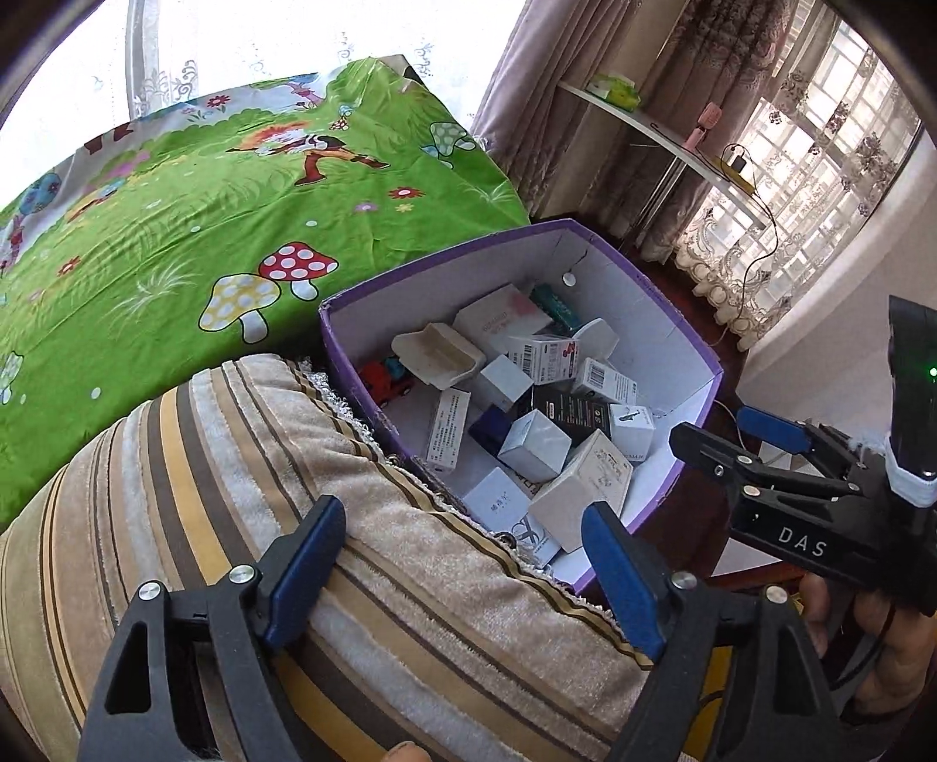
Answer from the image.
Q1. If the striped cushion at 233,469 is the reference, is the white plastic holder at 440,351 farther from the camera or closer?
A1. farther

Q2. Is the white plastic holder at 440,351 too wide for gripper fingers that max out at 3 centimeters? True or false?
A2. true

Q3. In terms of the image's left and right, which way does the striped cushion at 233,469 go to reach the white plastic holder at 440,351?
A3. right

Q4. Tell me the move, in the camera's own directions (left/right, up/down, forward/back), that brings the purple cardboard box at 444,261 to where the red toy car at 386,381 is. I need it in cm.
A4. left 5.0 centimeters / down 9.7 centimeters / forward 2.4 centimeters

